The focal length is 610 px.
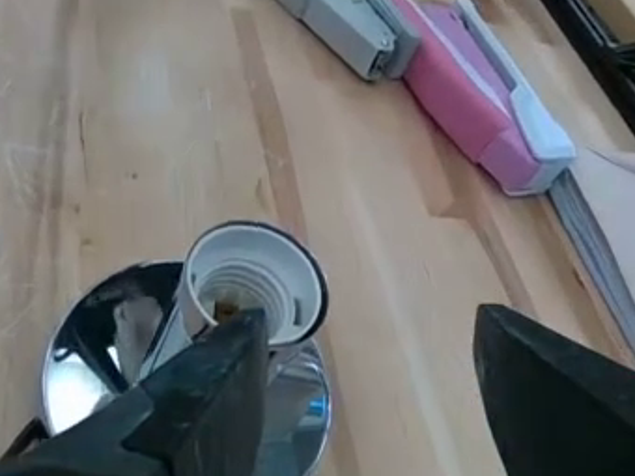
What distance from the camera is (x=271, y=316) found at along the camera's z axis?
6.62 inches

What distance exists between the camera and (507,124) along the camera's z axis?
34.7cm

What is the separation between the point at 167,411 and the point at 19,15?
303 millimetres

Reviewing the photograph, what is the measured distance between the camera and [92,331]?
20.5cm

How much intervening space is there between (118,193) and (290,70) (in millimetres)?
143

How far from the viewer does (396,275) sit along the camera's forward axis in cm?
29.1

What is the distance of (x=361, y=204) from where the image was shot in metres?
0.311

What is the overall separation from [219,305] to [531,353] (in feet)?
0.353

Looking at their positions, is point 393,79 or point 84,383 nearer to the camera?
point 84,383

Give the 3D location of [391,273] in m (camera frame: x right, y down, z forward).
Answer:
(0.035, 0.017, 0.290)

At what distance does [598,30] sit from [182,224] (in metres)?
0.433

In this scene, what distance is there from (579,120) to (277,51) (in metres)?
0.237

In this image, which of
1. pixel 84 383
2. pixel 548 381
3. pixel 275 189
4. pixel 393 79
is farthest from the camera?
pixel 393 79

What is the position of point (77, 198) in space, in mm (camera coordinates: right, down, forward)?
(-100, -16, 252)

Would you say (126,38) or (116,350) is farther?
(126,38)

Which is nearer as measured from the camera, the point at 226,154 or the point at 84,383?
the point at 84,383

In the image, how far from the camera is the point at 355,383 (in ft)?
0.812

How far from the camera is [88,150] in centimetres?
26.9

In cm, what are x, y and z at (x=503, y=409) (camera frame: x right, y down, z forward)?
(2.9, 2.7, 9.3)

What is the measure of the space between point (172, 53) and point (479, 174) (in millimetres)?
190

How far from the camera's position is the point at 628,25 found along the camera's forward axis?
21.54 inches

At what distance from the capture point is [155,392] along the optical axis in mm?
71

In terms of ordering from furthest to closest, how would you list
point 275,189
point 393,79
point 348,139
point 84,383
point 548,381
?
point 393,79 → point 348,139 → point 275,189 → point 84,383 → point 548,381
